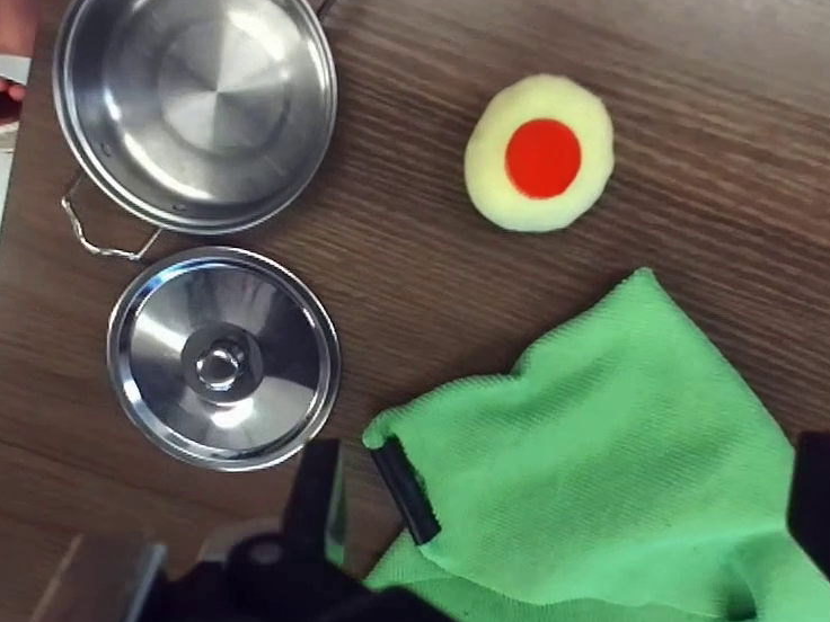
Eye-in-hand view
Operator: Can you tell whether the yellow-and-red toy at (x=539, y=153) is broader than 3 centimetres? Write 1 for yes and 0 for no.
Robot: 1
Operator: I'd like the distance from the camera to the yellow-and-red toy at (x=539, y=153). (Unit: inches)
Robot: 11.1 inches
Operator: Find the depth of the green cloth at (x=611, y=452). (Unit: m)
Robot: 0.332 metres
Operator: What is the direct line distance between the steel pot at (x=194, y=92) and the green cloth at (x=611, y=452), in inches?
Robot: 8.4 inches
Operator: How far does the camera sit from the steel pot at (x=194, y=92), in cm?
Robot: 31.0 centimetres
